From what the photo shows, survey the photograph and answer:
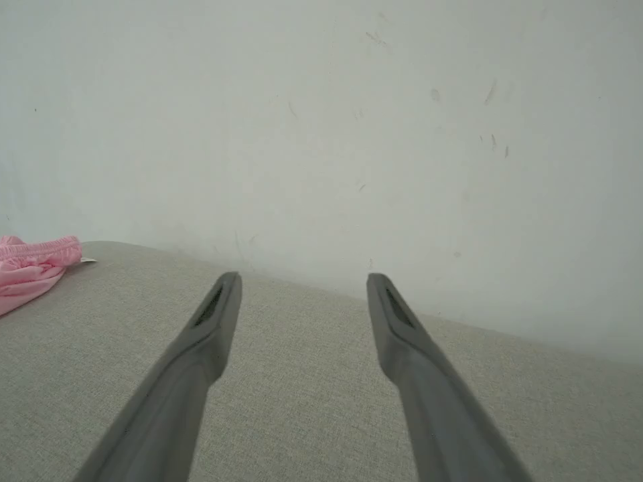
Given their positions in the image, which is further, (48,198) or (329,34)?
(48,198)

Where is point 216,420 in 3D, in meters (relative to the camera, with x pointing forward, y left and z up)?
(0.255, 0.082, -0.141)

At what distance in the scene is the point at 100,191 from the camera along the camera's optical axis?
73.9 centimetres

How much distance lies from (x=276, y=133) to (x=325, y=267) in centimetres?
24.2

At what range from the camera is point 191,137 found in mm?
580

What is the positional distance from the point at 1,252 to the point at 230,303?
18.72 inches

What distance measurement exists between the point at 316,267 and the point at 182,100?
373 mm

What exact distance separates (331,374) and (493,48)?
395 millimetres

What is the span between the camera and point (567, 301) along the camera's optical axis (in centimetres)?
46.4

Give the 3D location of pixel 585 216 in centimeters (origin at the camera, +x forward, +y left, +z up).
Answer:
(41.5, -32.4, 3.0)

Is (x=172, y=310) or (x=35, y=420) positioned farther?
(x=172, y=310)

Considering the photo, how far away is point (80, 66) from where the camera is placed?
1.985 ft

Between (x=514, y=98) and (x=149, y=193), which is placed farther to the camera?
(x=149, y=193)

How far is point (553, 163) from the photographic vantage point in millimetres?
403

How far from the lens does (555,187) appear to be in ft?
1.354

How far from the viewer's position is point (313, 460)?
23.3cm

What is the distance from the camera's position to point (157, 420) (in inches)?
2.39
